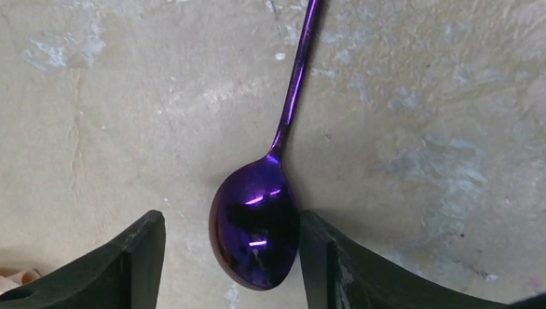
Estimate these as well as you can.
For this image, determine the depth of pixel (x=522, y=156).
The camera is 0.127 m from pixel (x=522, y=156).
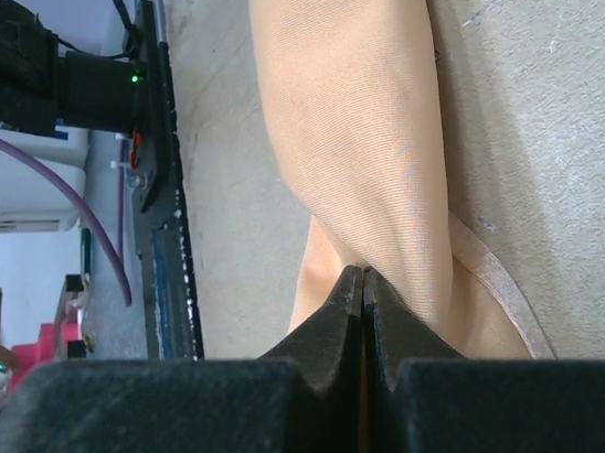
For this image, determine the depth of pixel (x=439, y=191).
The camera is 0.116 m from pixel (x=439, y=191).
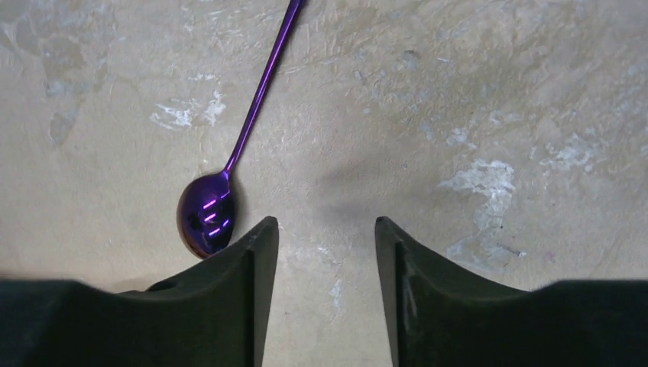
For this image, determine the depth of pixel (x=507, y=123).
The camera is 0.143 m from pixel (x=507, y=123).
